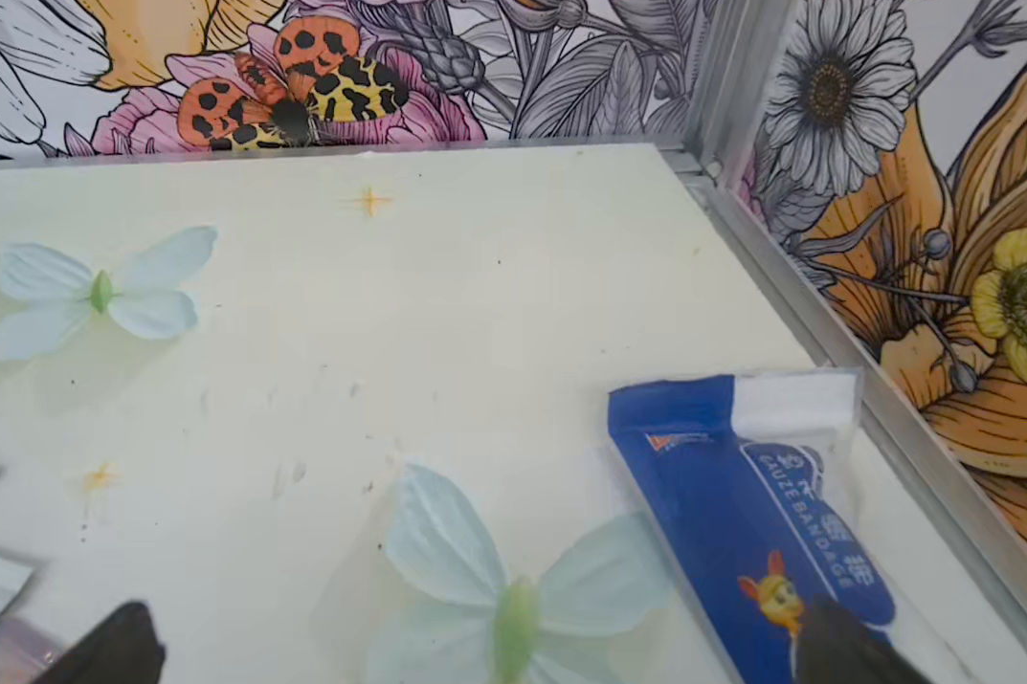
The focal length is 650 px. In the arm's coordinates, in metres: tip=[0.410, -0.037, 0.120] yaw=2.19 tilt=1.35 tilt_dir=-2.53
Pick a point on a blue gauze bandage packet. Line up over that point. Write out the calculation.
Blue gauze bandage packet: at (747, 534)
Where the gripper would land: below the image
Gap right in the image: about 0.103 m
Gap up in the image: about 0.083 m
Image right, in the arm's axes = (cos(yaw), sin(yaw)) = (cos(2.19), sin(2.19)) = (-0.580, 0.814)
Image up, in the arm's axes = (-sin(yaw), cos(yaw)) = (-0.814, -0.580)
Move = gap right * image right + gap up * image up = 0.103 * (-0.580, 0.814) + 0.083 * (-0.814, -0.580) = (-0.127, 0.036) m
New position = tip + move = (0.410, -0.037) + (-0.127, 0.036) = (0.283, -0.001) m
Length of the move = sqrt((-0.127)^2 + 0.036^2) = 0.132 m
Lined up before moving (within 0.02 m)? 0.132 >= 0.02, so no
